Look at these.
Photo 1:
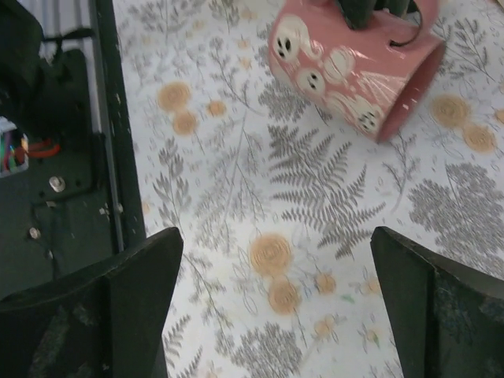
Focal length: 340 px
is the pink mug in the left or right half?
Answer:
right
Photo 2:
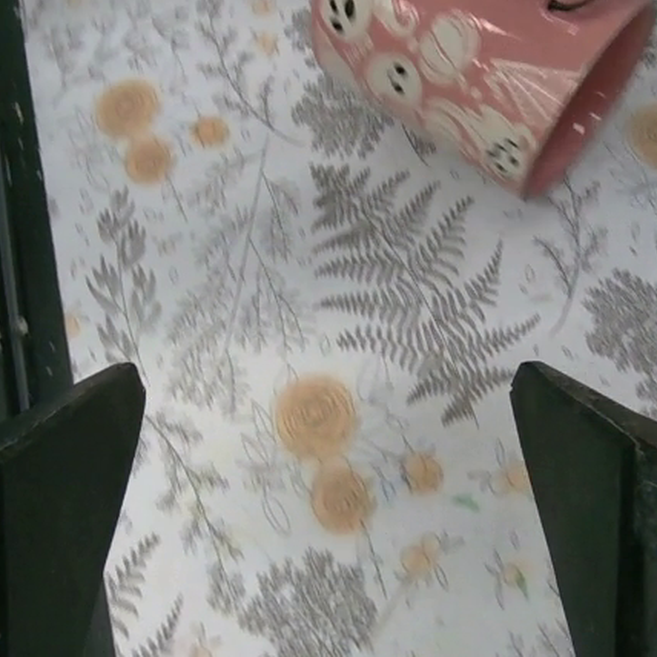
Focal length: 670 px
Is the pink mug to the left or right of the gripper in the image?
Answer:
right
